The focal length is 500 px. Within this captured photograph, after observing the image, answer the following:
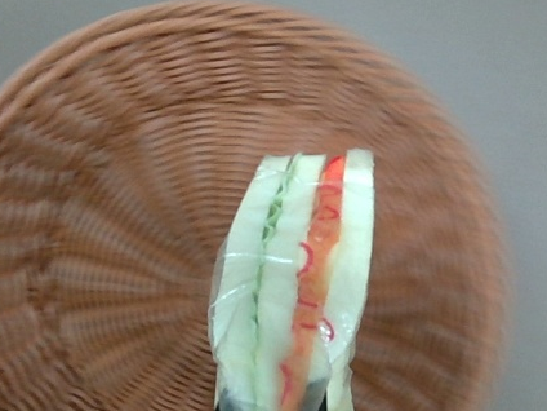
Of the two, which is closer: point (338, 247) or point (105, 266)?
point (338, 247)

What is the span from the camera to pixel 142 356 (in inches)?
11.81

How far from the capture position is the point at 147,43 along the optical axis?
25.6 centimetres

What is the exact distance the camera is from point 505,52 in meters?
0.280

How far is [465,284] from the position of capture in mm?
248

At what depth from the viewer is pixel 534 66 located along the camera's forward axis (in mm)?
279

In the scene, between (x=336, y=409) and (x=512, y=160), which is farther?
(x=512, y=160)

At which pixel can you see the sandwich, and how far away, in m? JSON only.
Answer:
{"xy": [294, 305], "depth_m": 0.140}

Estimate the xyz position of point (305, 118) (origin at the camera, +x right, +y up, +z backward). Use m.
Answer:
(0.018, 0.048, -0.281)

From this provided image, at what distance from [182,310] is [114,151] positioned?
0.325 ft

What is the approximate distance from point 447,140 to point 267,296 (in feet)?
0.462

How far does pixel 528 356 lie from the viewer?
0.291 metres

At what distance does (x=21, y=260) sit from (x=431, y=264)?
22.9 cm

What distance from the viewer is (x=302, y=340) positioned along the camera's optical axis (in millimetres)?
135

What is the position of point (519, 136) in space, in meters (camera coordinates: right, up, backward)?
(0.144, 0.040, -0.283)

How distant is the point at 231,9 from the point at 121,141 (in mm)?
99

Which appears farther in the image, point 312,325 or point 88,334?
point 88,334

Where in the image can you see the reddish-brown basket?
(212, 239)

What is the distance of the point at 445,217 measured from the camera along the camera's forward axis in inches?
9.94
